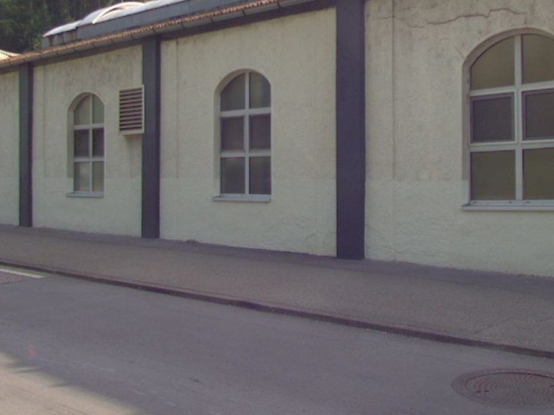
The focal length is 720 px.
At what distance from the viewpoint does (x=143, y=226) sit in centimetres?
1413

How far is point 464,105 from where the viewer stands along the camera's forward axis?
940 cm

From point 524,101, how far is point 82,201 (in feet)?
32.9

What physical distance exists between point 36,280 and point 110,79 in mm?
5991

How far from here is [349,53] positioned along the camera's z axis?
34.4ft

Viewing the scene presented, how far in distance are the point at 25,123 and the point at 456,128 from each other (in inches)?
451

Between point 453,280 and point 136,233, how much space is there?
727 centimetres

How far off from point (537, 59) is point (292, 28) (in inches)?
163

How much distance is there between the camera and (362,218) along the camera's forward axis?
10.4 meters

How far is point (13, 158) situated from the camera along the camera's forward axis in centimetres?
1791

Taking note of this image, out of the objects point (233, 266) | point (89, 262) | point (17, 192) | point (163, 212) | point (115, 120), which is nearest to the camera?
point (233, 266)

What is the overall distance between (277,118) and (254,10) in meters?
2.63

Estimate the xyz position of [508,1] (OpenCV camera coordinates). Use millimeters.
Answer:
(2937, -2530, 8877)

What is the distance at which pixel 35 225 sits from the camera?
56.4ft

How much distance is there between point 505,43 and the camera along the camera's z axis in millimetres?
9126

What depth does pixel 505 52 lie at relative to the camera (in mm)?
9139

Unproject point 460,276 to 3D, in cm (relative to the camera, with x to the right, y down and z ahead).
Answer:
(242, 88, 948)

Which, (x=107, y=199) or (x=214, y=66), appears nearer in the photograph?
(x=214, y=66)

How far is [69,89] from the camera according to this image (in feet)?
52.8

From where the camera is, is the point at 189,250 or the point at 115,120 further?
the point at 115,120

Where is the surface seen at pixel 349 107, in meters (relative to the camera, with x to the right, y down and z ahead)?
(1.08, -1.44, 10.50)

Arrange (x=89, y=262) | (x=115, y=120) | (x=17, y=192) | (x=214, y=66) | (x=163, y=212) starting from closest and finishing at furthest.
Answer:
(x=89, y=262) → (x=214, y=66) → (x=163, y=212) → (x=115, y=120) → (x=17, y=192)

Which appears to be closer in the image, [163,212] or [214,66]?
[214,66]
